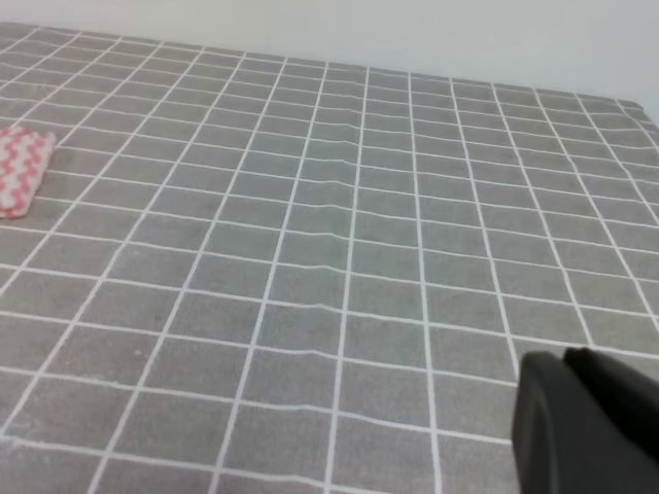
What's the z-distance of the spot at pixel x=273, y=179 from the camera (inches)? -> I'd estimate 15.8 in.
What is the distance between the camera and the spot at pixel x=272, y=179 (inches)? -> It's roughly 15.8 in from the lens.
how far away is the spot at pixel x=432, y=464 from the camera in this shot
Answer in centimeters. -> The spot at pixel x=432, y=464 sits about 23.8 cm away.
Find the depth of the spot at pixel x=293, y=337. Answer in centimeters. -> The depth is 28.5 cm.
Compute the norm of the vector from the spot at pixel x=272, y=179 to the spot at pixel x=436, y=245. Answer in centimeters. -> It comes to 11.4 cm.
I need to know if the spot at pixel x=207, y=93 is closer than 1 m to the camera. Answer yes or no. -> yes
